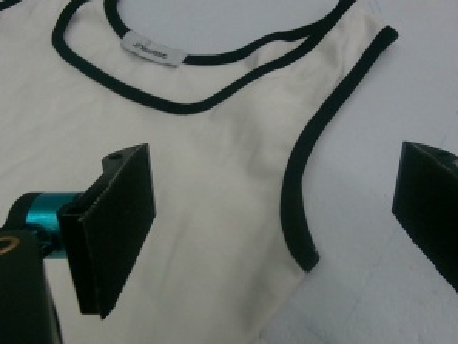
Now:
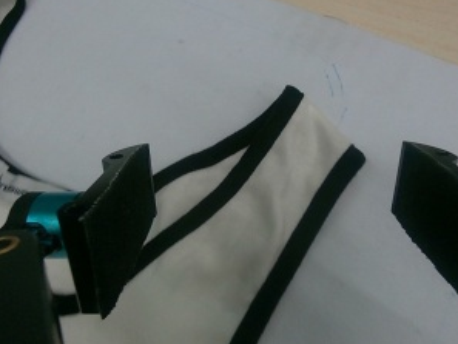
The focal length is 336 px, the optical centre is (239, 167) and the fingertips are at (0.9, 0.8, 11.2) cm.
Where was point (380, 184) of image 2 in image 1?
[403, 61]
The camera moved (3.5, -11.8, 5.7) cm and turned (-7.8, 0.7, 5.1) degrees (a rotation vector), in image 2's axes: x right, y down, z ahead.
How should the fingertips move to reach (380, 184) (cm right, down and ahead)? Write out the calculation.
Same point in image 1: (403, 61)
Lens distortion: small
Corrected for the turn = (403, 61) rotated by (7.8, -0.7, -5.1) degrees = (395, -6)
Shift in y = -6 − 184 = -190 px
Pixels from centre = -6 − 167 = -173 px
Depth = (focal length × move down − pixels from centre × move ahead) ÷ shift = (336 × (-11.8) − (-173) × 5.7) ÷ (-190) = (-3964.8 − (-986.1)) ÷ (-190) = -2978.7 ÷ (-190) = 15.7 cm
Right of the camera = (x − centre x) × depth ÷ focal length = (380 − 239) × 15.7 ÷ 336 = 6.6 cm
Down from the camera = (y − centre y) × depth ÷ focal length = (184 − 167) × 15.7 ÷ 336 = 0.8 cm
Offset = (right, down, depth) − fingertips = (6.6, 0.8, 15.7) − (0.9, 0.8, 11.2) = (5.7, 0.0, 4.5) cm
Between the fingers? no
